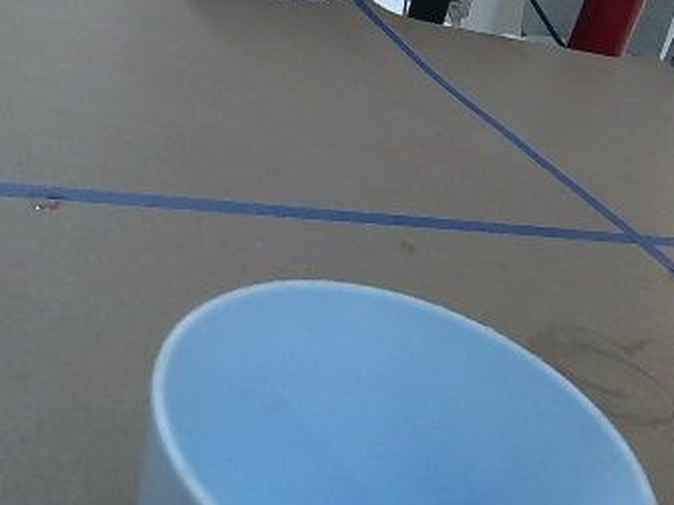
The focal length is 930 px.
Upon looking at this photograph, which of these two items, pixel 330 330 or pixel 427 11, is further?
pixel 427 11

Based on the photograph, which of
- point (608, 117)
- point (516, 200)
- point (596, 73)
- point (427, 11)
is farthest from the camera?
point (427, 11)

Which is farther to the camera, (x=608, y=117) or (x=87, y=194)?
(x=608, y=117)

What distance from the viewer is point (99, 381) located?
0.263 meters

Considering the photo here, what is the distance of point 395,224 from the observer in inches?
16.36

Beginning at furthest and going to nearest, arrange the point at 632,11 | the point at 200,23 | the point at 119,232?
the point at 632,11
the point at 200,23
the point at 119,232

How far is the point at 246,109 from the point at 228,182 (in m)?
0.100

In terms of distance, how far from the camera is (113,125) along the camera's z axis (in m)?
0.425

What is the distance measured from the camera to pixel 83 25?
541 millimetres

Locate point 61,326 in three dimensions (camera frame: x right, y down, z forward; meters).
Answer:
(-0.083, 0.022, 0.279)

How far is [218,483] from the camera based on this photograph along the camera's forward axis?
7.06 inches

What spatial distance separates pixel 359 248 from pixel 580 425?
22.2 cm

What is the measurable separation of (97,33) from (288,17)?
0.197 m

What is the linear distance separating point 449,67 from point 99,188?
393 millimetres

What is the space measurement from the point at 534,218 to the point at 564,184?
0.069 m

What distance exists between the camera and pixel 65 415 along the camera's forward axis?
0.246 m

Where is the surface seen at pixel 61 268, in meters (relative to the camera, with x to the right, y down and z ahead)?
(-0.092, 0.005, 0.308)

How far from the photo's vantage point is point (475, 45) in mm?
790

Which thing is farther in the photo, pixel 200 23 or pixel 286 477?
pixel 200 23

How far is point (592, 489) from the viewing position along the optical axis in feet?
0.535

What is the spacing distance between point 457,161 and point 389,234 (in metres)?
0.125

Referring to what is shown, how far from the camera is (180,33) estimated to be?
584mm

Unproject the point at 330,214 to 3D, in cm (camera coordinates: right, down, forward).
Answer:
(-0.3, -1.7, 40.5)
